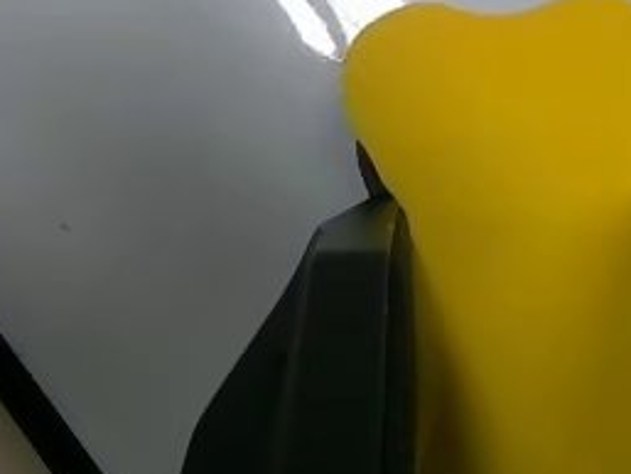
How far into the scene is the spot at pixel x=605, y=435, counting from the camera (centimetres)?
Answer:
8.9 centimetres
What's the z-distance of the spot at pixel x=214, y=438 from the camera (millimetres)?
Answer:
69 millimetres
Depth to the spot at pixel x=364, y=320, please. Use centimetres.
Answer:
7.3 centimetres
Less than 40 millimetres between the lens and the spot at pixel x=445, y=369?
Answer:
No
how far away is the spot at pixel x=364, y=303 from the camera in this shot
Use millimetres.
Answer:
74 millimetres
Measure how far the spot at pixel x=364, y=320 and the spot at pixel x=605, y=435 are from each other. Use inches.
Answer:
1.2 inches
